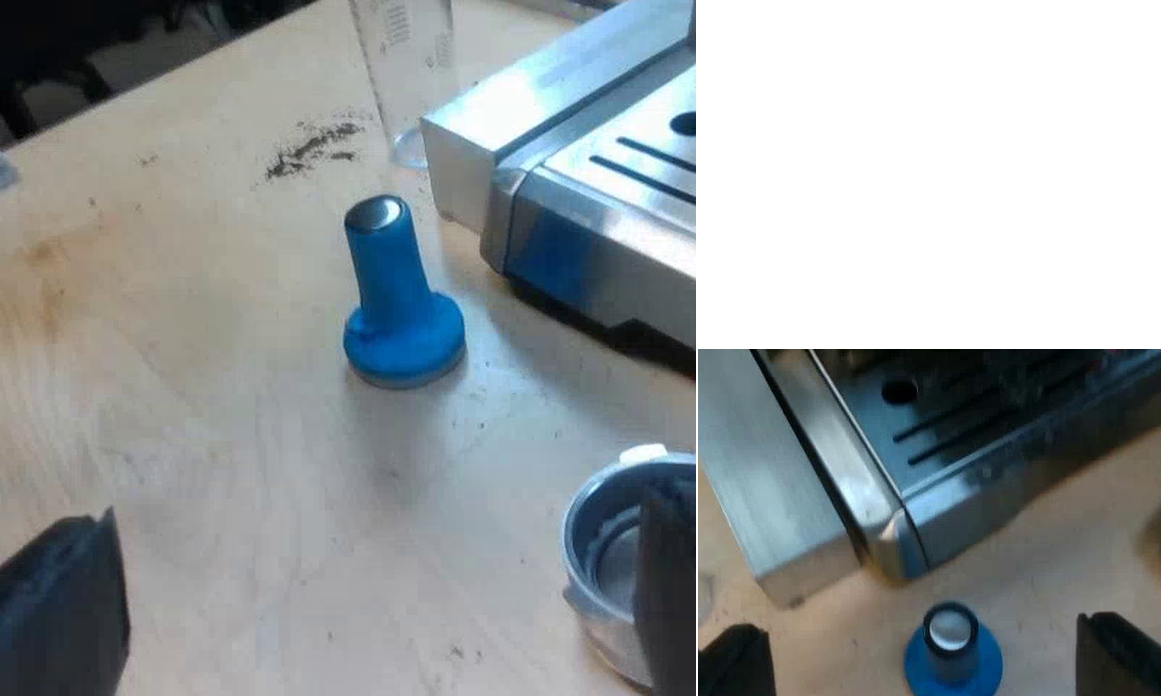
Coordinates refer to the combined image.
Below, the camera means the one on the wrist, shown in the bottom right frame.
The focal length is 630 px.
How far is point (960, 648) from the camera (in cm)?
25.4
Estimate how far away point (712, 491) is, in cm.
34.8
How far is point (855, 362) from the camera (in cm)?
30.3
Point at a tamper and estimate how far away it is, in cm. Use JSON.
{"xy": [952, 663], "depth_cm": 26.4}
